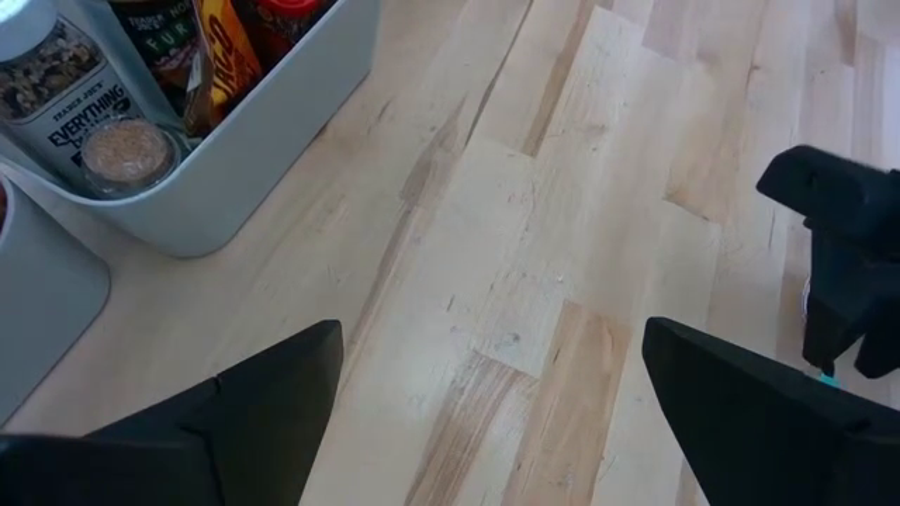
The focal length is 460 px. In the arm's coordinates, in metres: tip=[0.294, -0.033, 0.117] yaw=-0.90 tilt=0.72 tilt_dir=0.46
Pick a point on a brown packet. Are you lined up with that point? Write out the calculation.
Brown packet: at (227, 72)
Going straight down, the gripper lands at: (428, 382)
Gap right in the image ≈ -0.094 m
Gap up in the image ≈ 0.114 m
Image right, in the arm's axes = (cos(yaw), sin(yaw)) = (cos(-0.90), sin(-0.90)) = (0.622, -0.783)
Image up, in the arm's axes = (-sin(yaw), cos(yaw)) = (0.783, 0.622)
Move = gap right × image right + gap up × image up = -0.094 × (0.622, -0.783) + 0.114 × (0.783, 0.622) = (0.031, 0.145) m
Goal = tip + move = (0.294, -0.033) + (0.031, 0.145) = (0.325, 0.112) m
Length of the move = √(0.031² + 0.145²) = 0.148 m
Lined up (within 0.02 m)? 0.148 ≥ 0.02, so no
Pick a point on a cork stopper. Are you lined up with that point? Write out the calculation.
Cork stopper: at (130, 149)
Going straight down, the gripper lands at: (428, 382)
Gap right in the image ≈ -0.129 m
Gap up in the image ≈ 0.083 m
Image right, in the arm's axes = (cos(yaw), sin(yaw)) = (cos(-0.90), sin(-0.90)) = (0.622, -0.783)
Image up, in the arm's axes = (-sin(yaw), cos(yaw)) = (0.783, 0.622)
Move = gap right × image right + gap up × image up = -0.129 × (0.622, -0.783) + 0.083 × (0.783, 0.622) = (-0.015, 0.153) m
Goal = tip + move = (0.294, -0.033) + (-0.015, 0.153) = (0.279, 0.120) m
Length of the move = √((-0.015)² + 0.153²) = 0.154 m
Lined up (within 0.02 m)? 0.154 ≥ 0.02, so no
